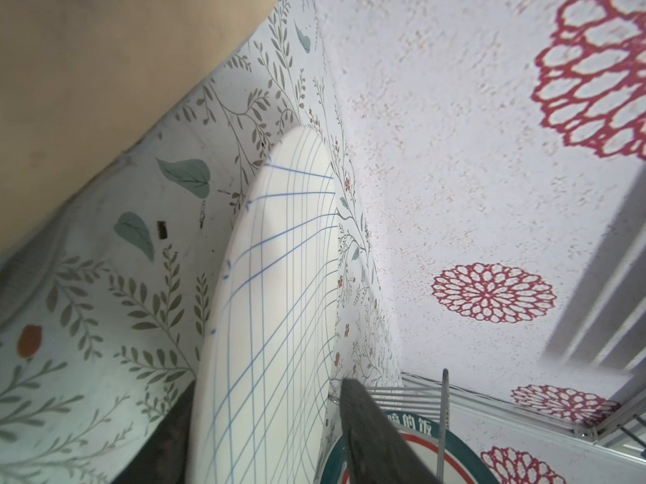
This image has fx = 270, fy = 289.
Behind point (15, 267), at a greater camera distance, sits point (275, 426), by 11.2 centimeters.
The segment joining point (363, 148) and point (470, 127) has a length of 11.9 centimeters.
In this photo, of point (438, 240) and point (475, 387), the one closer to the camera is point (438, 240).
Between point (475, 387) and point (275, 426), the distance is 82.7 centimeters.
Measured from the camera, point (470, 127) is 33.5 centimeters away.
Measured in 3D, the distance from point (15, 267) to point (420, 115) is 36.7 centimeters.
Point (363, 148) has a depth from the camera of 38.5 centimeters.
